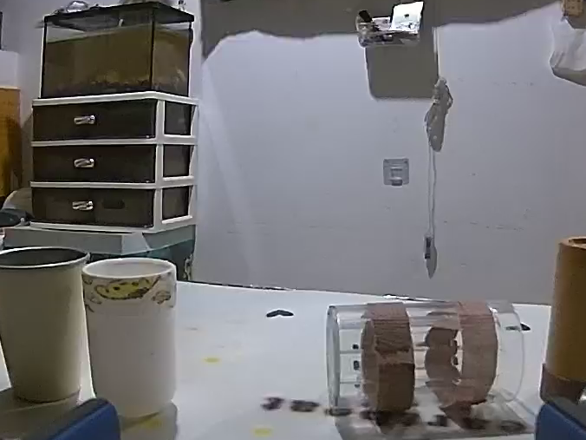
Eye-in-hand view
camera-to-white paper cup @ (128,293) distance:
41 centimetres
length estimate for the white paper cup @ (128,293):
12 centimetres
